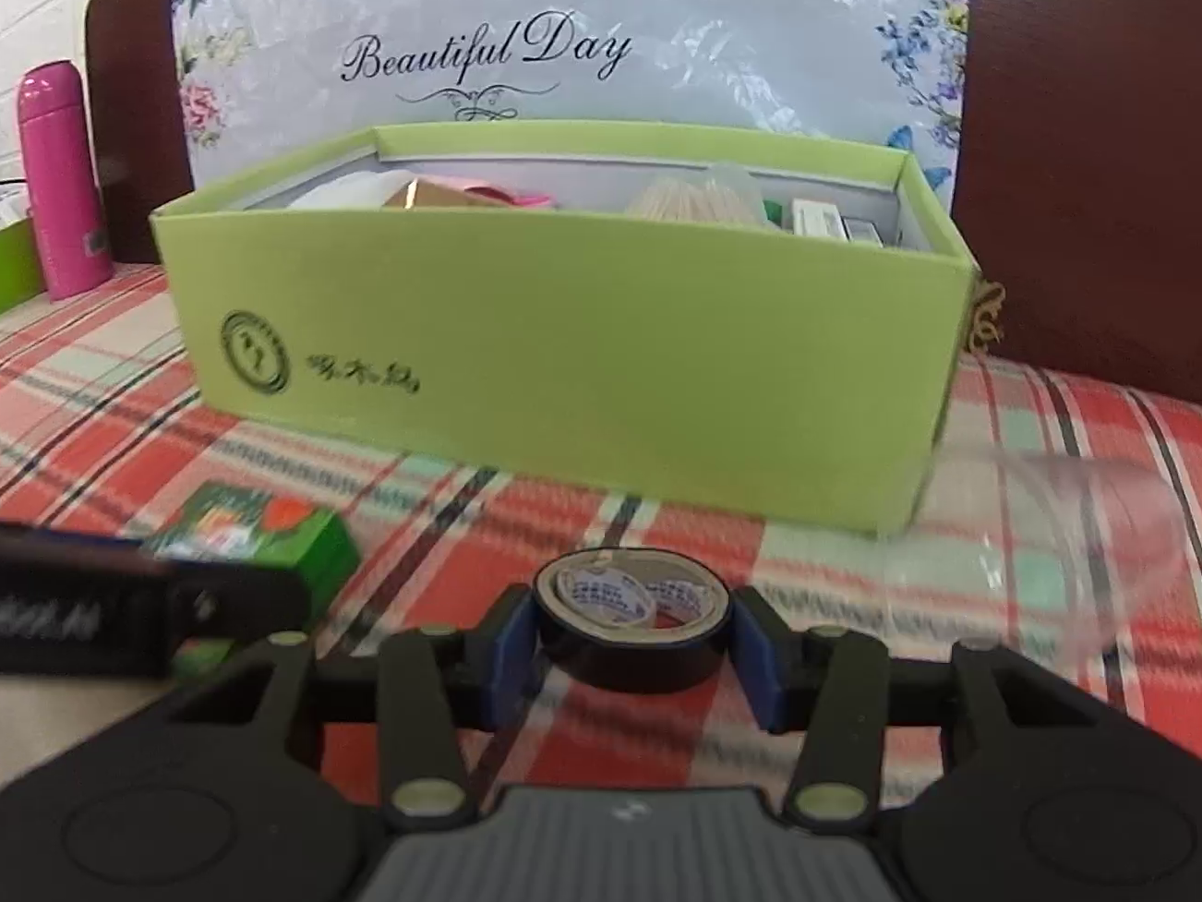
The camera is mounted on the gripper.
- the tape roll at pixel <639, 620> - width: 34 millimeters
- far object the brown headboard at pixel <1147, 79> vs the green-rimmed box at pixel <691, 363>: the brown headboard
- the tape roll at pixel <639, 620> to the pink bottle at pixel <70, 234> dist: 561 millimeters
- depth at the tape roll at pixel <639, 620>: 122 millimeters
